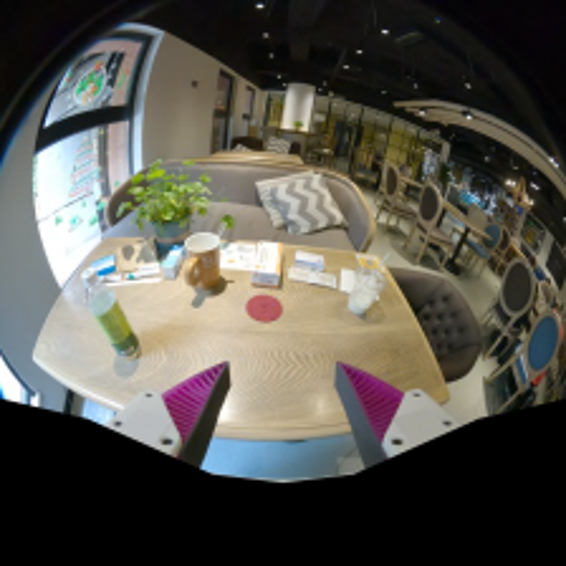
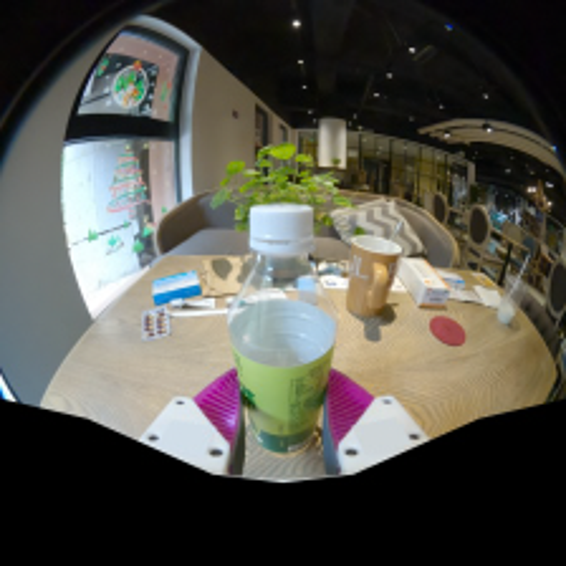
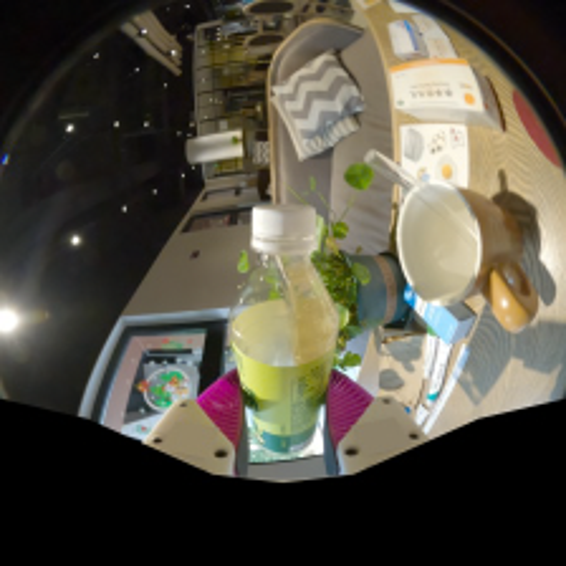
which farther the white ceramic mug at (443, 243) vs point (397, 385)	Point (397, 385).
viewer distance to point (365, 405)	9 centimeters.
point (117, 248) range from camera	213 centimeters.
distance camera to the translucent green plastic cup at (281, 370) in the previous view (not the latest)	9 centimeters.
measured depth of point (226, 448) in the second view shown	6 centimeters.
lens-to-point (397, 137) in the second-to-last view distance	433 centimeters.
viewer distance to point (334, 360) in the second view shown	29 centimeters.
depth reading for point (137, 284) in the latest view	216 centimeters.
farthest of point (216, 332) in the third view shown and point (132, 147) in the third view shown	Point (132, 147) in the third view shown.
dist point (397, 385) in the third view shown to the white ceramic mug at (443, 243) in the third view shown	31 centimeters.
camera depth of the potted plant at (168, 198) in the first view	54 centimeters.
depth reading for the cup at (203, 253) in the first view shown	48 centimeters.
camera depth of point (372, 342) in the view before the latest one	32 centimeters.
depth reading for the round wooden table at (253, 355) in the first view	44 centimeters.
